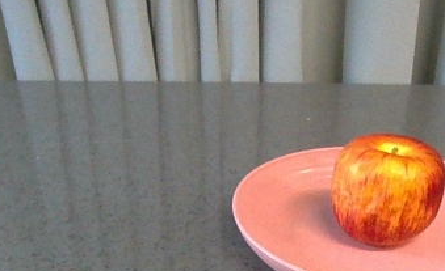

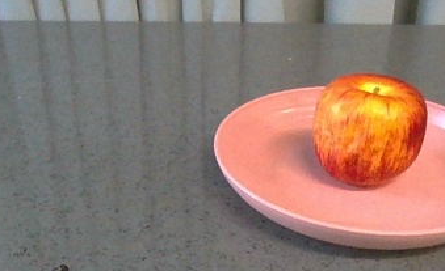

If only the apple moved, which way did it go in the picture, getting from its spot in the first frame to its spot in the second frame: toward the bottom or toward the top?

toward the top

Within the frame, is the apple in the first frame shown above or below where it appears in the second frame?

below

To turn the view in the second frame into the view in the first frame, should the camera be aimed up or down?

up

